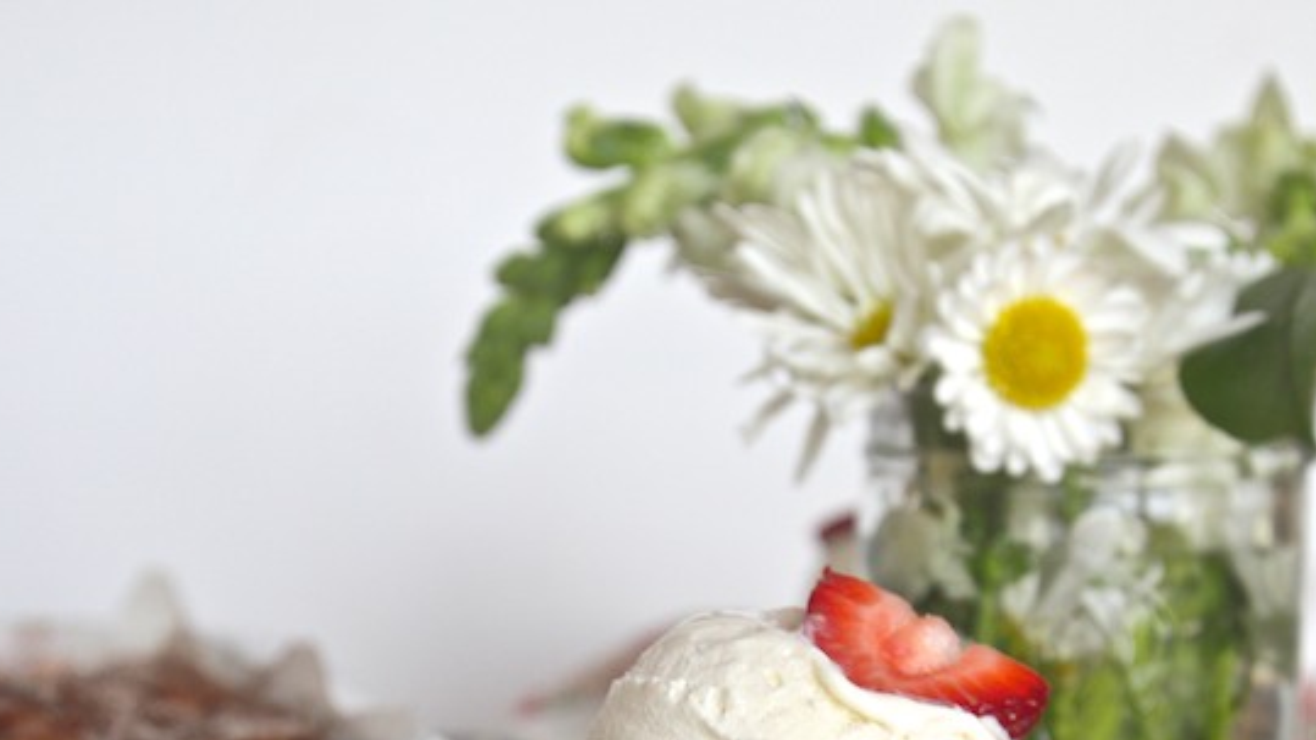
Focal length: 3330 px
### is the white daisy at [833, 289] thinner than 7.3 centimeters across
Yes.

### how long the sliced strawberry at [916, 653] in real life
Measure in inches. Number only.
1.5

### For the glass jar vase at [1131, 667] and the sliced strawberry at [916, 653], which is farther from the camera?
glass jar vase

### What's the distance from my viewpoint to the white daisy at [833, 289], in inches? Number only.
24.0

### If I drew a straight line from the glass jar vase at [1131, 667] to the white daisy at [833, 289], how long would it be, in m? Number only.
0.088

